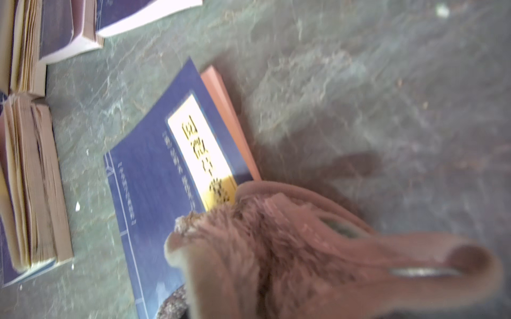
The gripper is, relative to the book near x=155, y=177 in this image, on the right.
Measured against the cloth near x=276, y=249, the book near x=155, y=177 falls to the left in the image.
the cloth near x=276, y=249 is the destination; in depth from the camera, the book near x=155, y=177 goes closer
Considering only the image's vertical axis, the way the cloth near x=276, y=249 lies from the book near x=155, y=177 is down.
